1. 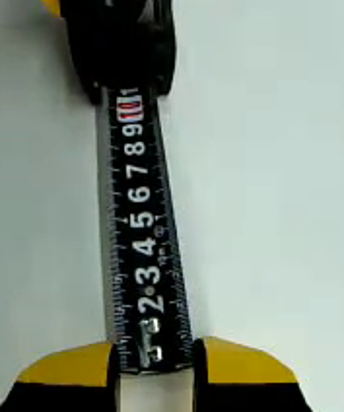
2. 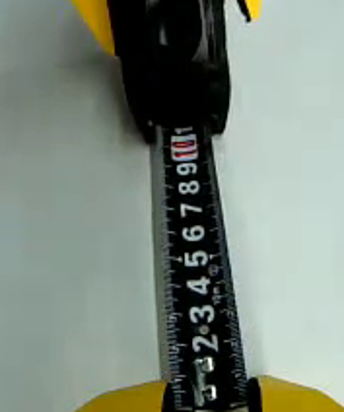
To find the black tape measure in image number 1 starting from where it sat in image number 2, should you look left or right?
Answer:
Left
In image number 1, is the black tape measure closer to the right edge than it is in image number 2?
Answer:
No
